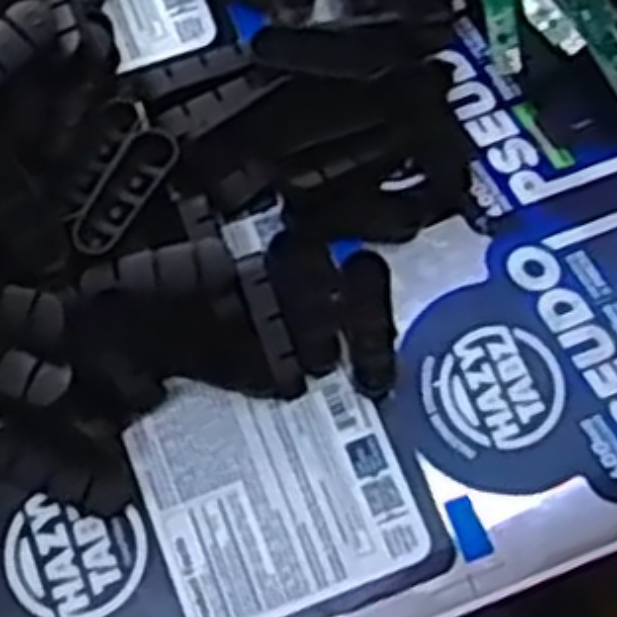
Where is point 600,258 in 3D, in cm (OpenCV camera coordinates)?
(9.9, -1.7, 42.8)

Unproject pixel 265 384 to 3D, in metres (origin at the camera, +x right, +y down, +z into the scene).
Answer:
(-0.014, 0.024, 0.399)

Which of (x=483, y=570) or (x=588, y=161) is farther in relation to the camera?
(x=588, y=161)

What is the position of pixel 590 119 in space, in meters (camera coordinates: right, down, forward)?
(0.103, -0.069, 0.457)

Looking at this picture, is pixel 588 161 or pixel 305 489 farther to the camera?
pixel 588 161

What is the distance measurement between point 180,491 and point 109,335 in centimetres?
5.6

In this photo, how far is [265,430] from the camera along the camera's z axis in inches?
15.99

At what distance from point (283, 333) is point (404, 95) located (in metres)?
0.092

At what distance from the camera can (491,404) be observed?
16.25 inches

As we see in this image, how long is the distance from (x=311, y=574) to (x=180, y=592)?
41mm

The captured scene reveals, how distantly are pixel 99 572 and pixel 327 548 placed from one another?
71 mm

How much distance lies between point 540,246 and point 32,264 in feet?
0.556

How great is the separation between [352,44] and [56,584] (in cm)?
19.9

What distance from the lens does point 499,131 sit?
0.440 meters

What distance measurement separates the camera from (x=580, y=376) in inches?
16.46

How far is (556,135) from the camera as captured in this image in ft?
1.442

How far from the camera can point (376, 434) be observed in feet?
1.335

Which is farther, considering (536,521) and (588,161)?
(588,161)

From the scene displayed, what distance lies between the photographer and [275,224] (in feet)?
1.388

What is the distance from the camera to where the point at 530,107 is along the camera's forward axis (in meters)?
0.440

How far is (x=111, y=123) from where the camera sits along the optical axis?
1.346 feet
